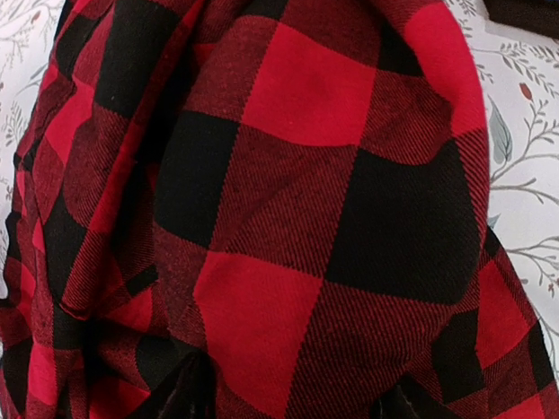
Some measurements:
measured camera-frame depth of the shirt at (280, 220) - 8 cm
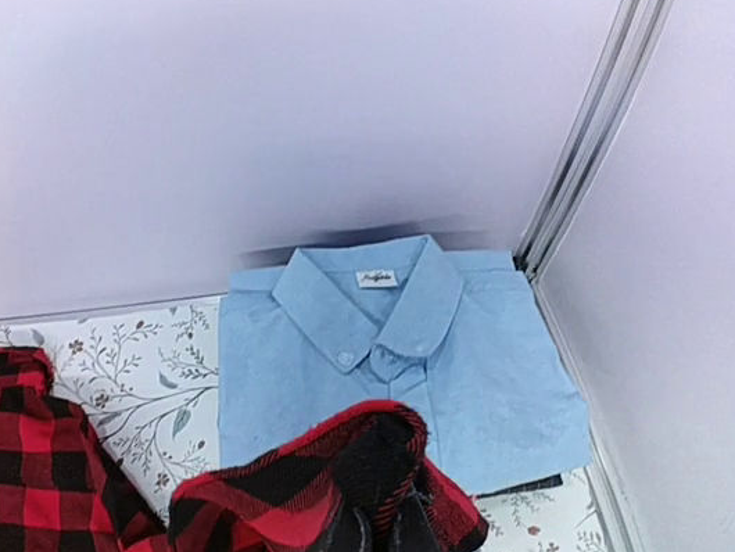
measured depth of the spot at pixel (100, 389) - 42 cm
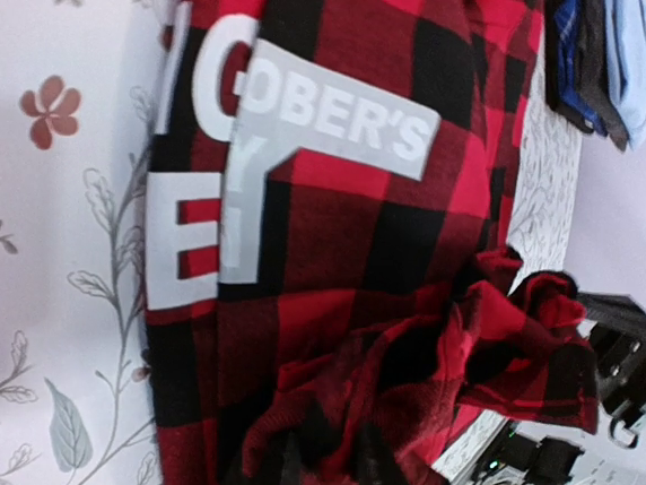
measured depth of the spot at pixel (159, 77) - 9 cm
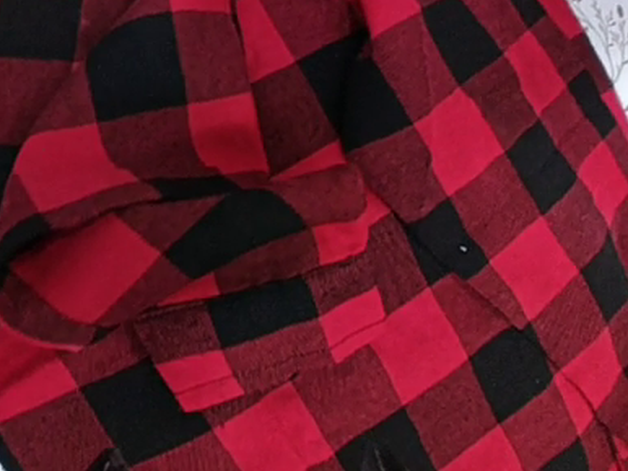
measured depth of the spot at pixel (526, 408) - 26 cm
